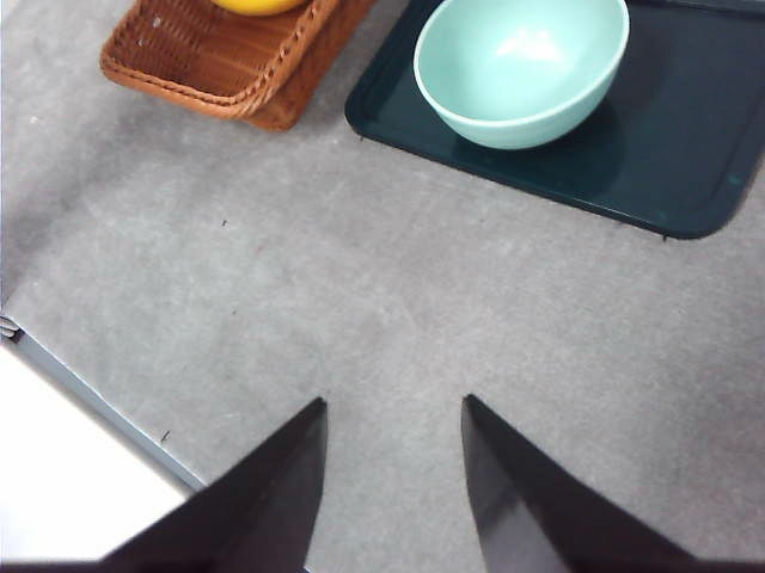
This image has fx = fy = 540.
Q1. Which way should the wicker basket at pixel column 216, row 62 be pushed to move it toward the middle of the photo, left or right?
A1. right

Q2. If you stood in front of the camera looking at it, would the dark tray at pixel column 662, row 160 be on your left?
A2. yes

Q3. To set a sponge in the opposite half of the image from the teal bowl at pixel column 514, row 72, should the robot put it in the right or left half?
A3. left

Q4. To move the teal bowl at pixel column 514, row 72 away from the middle of the image, do I slide it right or left?
A4. right

